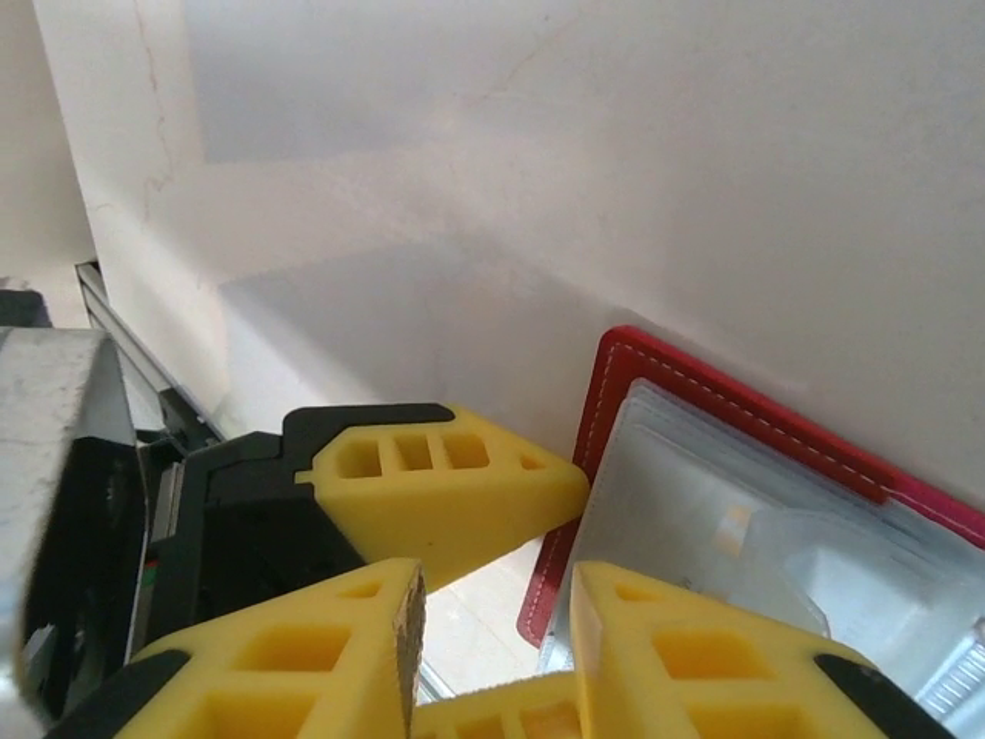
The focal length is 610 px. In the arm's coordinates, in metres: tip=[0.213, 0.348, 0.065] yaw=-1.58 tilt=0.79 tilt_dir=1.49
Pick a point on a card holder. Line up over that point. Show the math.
Card holder: at (616, 401)
Where the gripper would land: (654, 474)
Gap right in the image ≈ -0.015 m
Gap up in the image ≈ 0.009 m
Image right, in the arm's axes = (cos(yaw), sin(yaw)) = (cos(-1.58), sin(-1.58)) = (-0.009, -1.000)
Image up, in the arm's axes = (-sin(yaw), cos(yaw)) = (1.000, -0.009)
Move = gap right × image right + gap up × image up = -0.015 × (-0.009, -1.000) + 0.009 × (1.000, -0.009) = (0.009, 0.015) m
Goal = tip + move = (0.213, 0.348) + (0.009, 0.015) = (0.222, 0.363) m
Length of the move = √(0.009² + 0.015²) = 0.017 m
Lined up before moving (within 0.02 m)? 0.017 < 0.02, so yes
